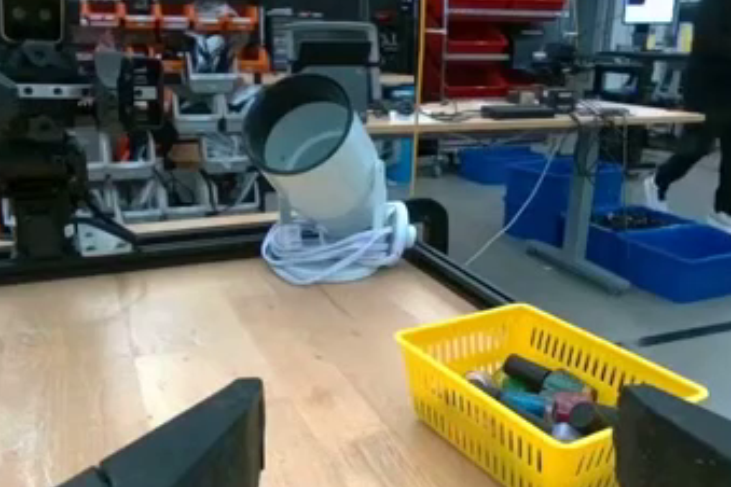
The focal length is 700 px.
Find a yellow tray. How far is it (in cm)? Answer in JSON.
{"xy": [557, 475], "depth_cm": 34.3}
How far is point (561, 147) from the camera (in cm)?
324.0
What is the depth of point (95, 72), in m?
0.504
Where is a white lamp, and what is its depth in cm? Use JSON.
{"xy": [341, 233], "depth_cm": 70.0}
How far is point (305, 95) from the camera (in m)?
0.671
